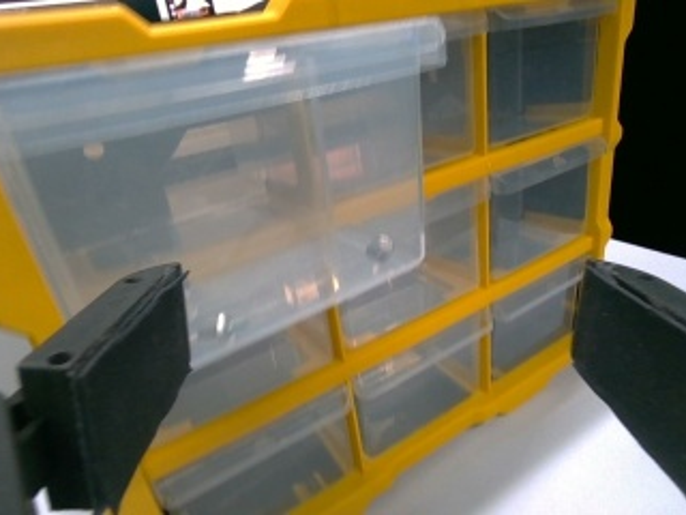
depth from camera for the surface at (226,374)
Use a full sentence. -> The surface at (226,374) lies at roughly 9.5 inches from the camera.
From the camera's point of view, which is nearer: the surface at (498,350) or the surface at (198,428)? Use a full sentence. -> The surface at (498,350) and the surface at (198,428) differ in depth, and the closer of them is the surface at (198,428).
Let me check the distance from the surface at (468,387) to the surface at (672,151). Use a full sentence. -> The vector from the surface at (468,387) to the surface at (672,151) has a length of 33.3 inches.
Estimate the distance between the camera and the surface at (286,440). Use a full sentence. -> The scene depth at the surface at (286,440) is 10.2 inches.
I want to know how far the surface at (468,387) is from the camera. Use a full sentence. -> The range from the camera to the surface at (468,387) is 14.3 inches.
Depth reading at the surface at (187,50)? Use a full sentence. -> In camera coordinates, the surface at (187,50) has a depth of 7.0 inches.
